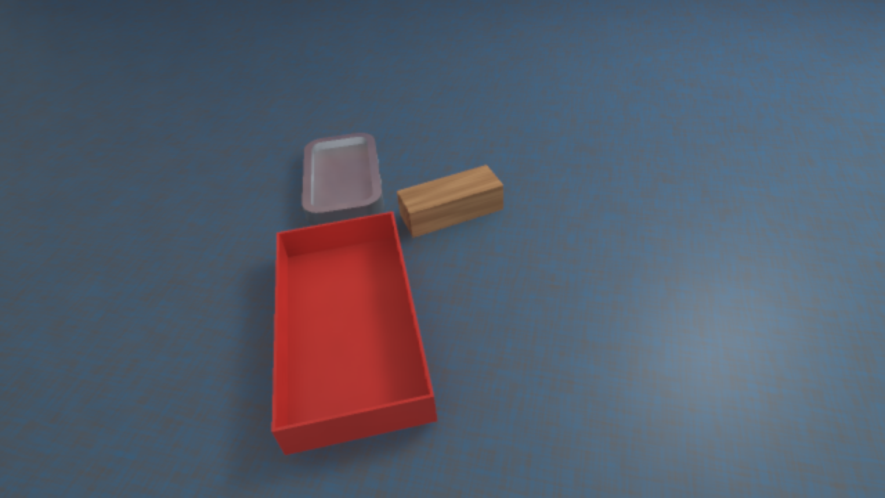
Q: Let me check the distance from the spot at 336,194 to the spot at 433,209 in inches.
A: 3.9
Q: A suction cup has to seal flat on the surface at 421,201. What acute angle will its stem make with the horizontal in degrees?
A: 89
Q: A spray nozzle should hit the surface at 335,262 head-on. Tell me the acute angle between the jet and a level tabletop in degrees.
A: 90
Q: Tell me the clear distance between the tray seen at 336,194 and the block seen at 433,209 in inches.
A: 0.7
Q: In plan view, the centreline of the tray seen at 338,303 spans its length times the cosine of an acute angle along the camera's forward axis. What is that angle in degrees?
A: 8
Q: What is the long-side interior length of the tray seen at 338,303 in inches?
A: 6.4
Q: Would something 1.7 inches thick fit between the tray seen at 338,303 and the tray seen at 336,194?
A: no
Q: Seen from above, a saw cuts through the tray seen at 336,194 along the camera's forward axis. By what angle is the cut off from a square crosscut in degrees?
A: 81
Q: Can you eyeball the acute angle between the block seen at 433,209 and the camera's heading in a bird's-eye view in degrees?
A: 72
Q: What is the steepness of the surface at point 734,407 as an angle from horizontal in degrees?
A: 0
